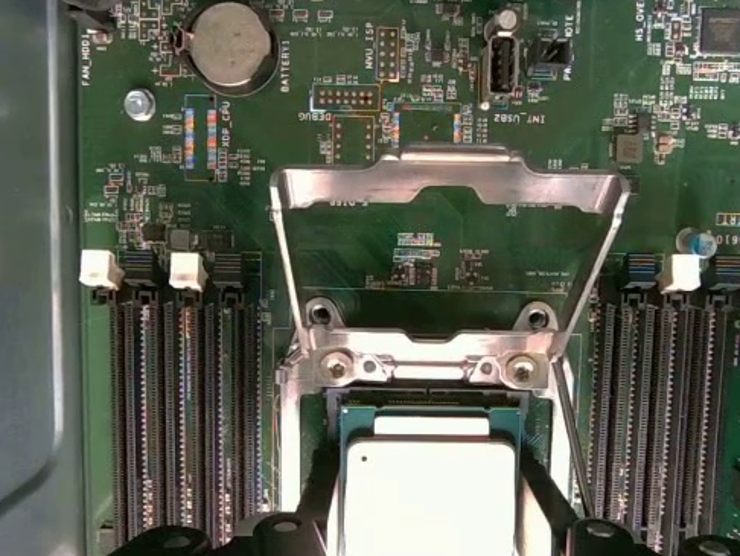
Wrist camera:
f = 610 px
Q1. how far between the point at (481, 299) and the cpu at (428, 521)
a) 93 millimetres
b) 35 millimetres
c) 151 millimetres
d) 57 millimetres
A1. d

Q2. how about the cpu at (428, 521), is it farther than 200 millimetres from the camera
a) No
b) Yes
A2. a

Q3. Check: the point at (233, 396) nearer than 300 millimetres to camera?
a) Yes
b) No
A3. a

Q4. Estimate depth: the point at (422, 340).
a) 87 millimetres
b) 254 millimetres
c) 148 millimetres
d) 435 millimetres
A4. c

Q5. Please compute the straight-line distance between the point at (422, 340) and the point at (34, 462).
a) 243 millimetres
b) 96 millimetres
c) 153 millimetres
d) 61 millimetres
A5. b

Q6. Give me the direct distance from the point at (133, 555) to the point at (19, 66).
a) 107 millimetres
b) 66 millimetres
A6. a

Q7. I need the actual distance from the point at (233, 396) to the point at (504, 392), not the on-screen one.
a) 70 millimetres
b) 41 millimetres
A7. a

